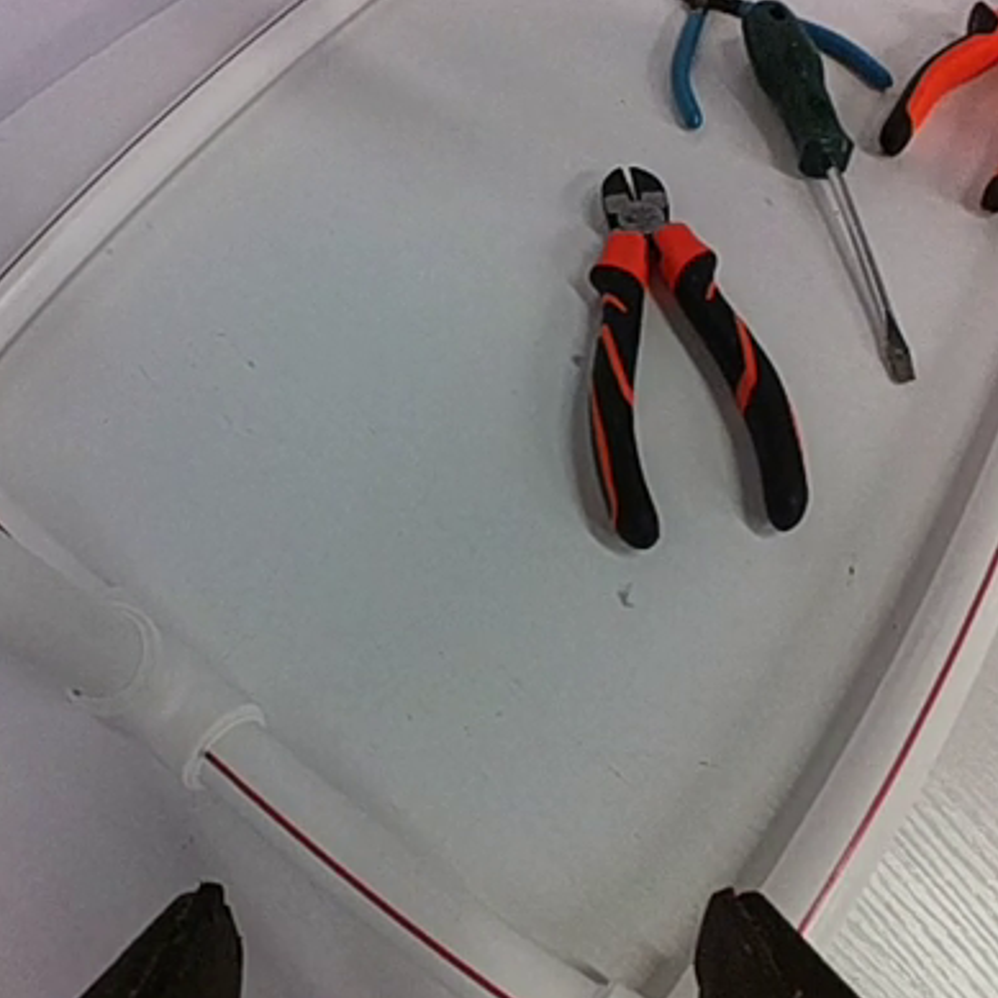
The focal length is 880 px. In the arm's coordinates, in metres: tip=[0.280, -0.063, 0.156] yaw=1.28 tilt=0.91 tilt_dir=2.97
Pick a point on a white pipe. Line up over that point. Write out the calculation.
White pipe: pixel (537, 996)
Spot straight below the gripper: (554, 921)
Error right in the picture: about -0.003 m
Error up in the picture: about -0.020 m
Picture right, in the arm's axes = (cos(yaw), sin(yaw)) = (cos(1.28), sin(1.28)) = (0.287, 0.958)
Picture up, in the arm's axes = (-sin(yaw), cos(yaw)) = (-0.958, 0.287)
Move = error right * picture right + error up * picture up = -0.003 * (0.287, 0.958) + (-0.020) * (-0.958, 0.287) = (0.018, -0.009) m
Goal = tip + move = (0.280, -0.063) + (0.018, -0.009) = (0.298, -0.072) m
Length of the move = sqrt(0.018^2 + (-0.009)^2) = 0.02012 m
Already lined up (within 0.02 m)? 0.02012 >= 0.02, so no
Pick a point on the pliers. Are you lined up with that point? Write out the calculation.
Pliers: pixel (645, 232)
Spot straight below the gripper: (554, 921)
Error right in the picture: about 0.042 m
Error up in the picture: about 0.232 m
Picture right, in the arm's axes = (cos(yaw), sin(yaw)) = (cos(1.28), sin(1.28)) = (0.287, 0.958)
Picture up, in the arm's axes = (-sin(yaw), cos(yaw)) = (-0.958, 0.287)
Move = error right * picture right + error up * picture up = 0.042 * (0.287, 0.958) + 0.232 * (-0.958, 0.287) = (-0.210, 0.107) m
Goal = tip + move = (0.280, -0.063) + (-0.210, 0.107) = (0.070, 0.044) m
Length of the move = sqrt((-0.210)^2 + 0.107^2) = 0.236 m
Lined up (within 0.02 m)? 0.236 >= 0.02, so no
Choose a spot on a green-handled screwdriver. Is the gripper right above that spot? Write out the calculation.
Green-handled screwdriver: pixel (788, 65)
Spot straight below the gripper: (554, 921)
Error right in the picture: about 0.116 m
Error up in the picture: about 0.320 m
Picture right, in the arm's axes = (cos(yaw), sin(yaw)) = (cos(1.28), sin(1.28)) = (0.287, 0.958)
Picture up, in the arm's axes = (-sin(yaw), cos(yaw)) = (-0.958, 0.287)
Move = error right * picture right + error up * picture up = 0.116 * (0.287, 0.958) + 0.320 * (-0.958, 0.287) = (-0.273, 0.203) m
Goal = tip + move = (0.280, -0.063) + (-0.273, 0.203) = (0.007, 0.140) m
Length of the move = sqrt((-0.273)^2 + 0.203^2) = 0.340 m
Lined up (within 0.02 m)? 0.340 >= 0.02, so no
